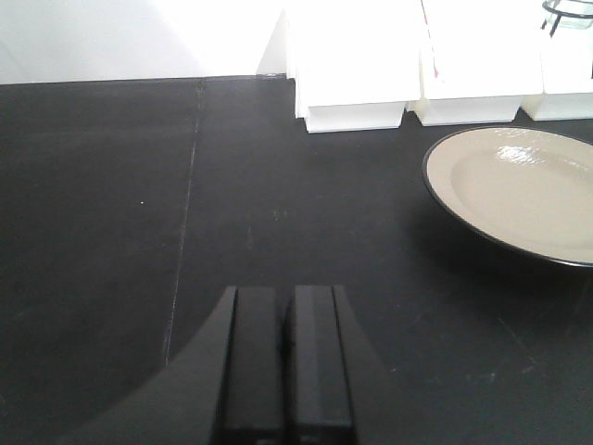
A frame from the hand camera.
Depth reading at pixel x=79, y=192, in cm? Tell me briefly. Estimated at 53.7 centimetres.
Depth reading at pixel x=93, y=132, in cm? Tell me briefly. Estimated at 64.7 centimetres.
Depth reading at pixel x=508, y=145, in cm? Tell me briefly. Estimated at 51.7 centimetres.
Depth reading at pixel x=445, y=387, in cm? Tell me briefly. Estimated at 34.0 centimetres.
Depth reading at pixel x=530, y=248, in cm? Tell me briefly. Estimated at 38.2 centimetres.
